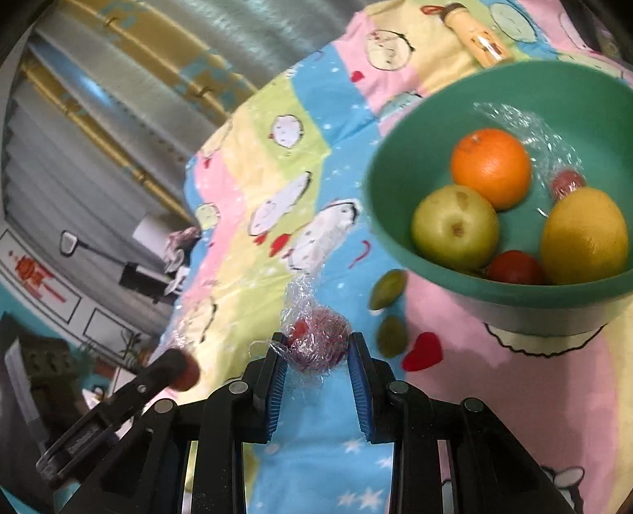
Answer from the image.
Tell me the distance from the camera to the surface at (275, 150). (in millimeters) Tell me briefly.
Estimated at 532 mm.
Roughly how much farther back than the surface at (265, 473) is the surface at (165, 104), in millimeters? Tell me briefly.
It's 671 mm deeper.
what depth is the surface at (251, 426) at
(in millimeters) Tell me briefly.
It's roughly 63 mm from the lens.
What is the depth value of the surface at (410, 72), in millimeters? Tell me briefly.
Somewhere near 351 mm.
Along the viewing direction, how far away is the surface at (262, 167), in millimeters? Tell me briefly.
I'd estimate 562 mm.
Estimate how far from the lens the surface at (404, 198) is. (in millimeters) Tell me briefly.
164 mm or so.
